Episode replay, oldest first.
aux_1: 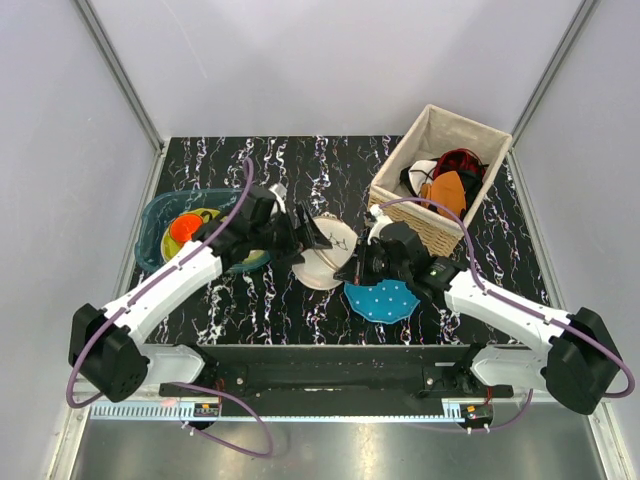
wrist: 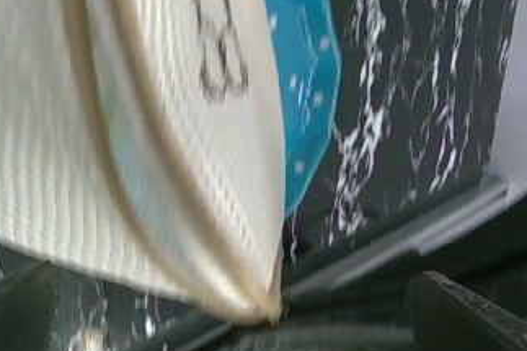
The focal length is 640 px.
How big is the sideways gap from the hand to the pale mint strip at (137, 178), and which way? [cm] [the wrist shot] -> left 2.5
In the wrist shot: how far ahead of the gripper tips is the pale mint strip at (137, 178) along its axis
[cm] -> 2.9
